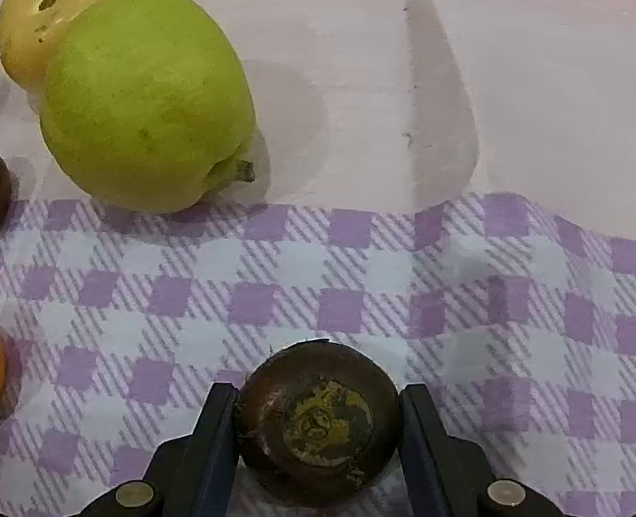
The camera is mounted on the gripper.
Prompt: Less than 90 millimetres between the lens and the surface at (133,293)? True or false?
Response: False.

Prompt: How far off is the surface at (508,449) from whoever took this picture? Tell me briefly.
Response: 102 millimetres or so.

Prompt: Please tell me the depth of the surface at (76,118) as seen from the camera. Answer in a sentence.
Response: The surface at (76,118) sits about 114 millimetres away.

Prompt: From where this photo was taken, how far away is the surface at (238,150)? Tell me briefly.
Response: Estimated at 135 millimetres.

Prompt: Depth ordering question: the surface at (481,168) in front of the surface at (94,71) relative to the camera? True or false?
Response: False.

Prompt: So how far away from us is the surface at (153,241) in this picture? Answer in a sentence.
Response: That's 155 millimetres.

Prompt: Estimate, in the real 3D scene, the distance from the surface at (153,241) to the surface at (76,118). Answer in a sentence.
Response: That's roughly 51 millimetres.

